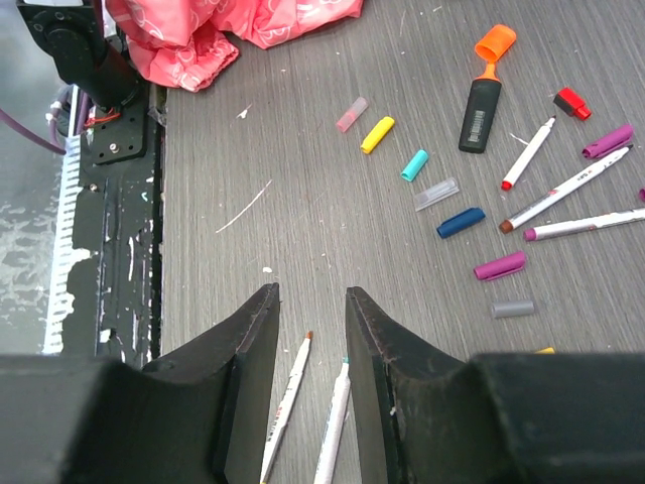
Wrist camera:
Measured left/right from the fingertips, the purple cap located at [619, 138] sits 26.4cm to the right.
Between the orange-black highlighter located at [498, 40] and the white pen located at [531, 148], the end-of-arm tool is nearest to the white pen.
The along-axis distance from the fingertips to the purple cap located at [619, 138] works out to 20.8cm.
